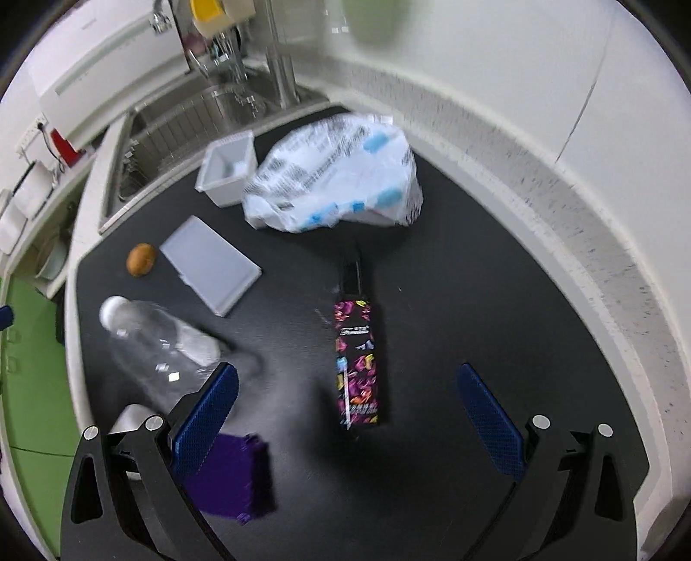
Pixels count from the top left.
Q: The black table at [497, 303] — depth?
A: 18.2 cm
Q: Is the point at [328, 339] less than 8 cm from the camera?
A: no
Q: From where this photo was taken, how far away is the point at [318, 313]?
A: 18.7 cm
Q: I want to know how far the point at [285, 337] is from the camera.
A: 18.1 cm
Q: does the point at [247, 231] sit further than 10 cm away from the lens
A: yes
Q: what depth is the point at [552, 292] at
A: 18.2 cm
